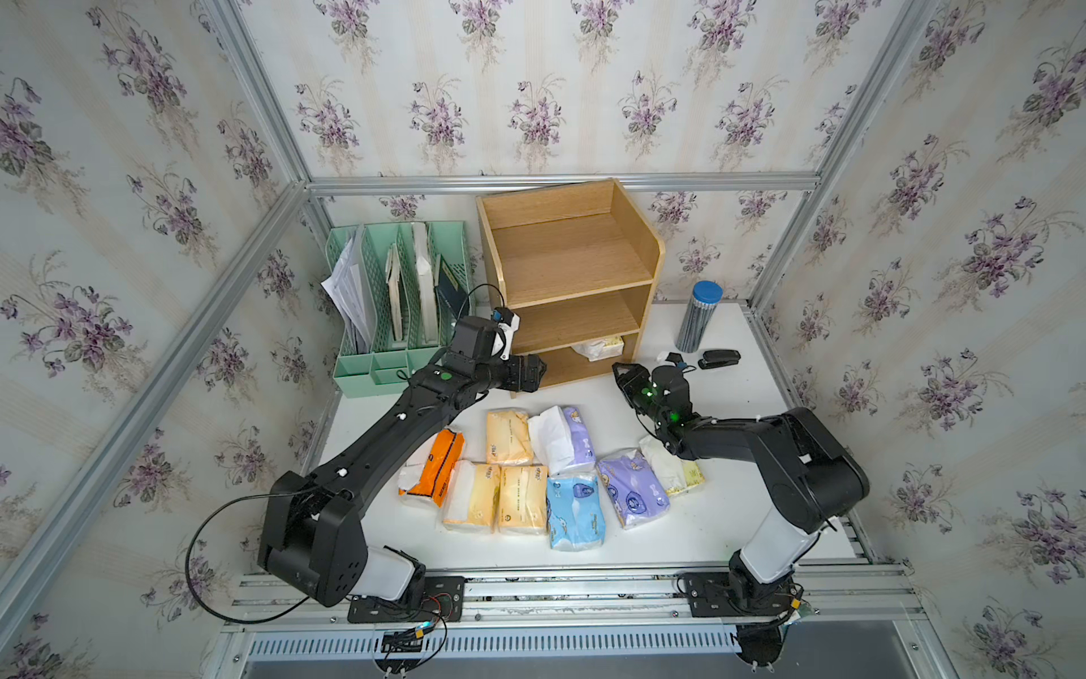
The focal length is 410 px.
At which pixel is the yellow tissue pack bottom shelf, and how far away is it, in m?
(507, 435), 0.903 m
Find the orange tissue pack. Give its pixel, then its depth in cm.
(446, 455), 85.6 cm
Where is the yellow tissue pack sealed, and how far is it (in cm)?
(521, 498), 82.1 cm
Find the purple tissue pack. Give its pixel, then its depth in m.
(636, 496), 0.819 m
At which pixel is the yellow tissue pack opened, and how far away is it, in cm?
(473, 493), 82.0 cm
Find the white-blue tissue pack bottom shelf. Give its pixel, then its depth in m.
(560, 434), 0.876 m
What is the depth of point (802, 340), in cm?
107.9
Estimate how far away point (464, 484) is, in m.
0.832
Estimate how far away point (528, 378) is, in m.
0.739
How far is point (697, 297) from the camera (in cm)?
98.2
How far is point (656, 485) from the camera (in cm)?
83.8
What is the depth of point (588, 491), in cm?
83.8
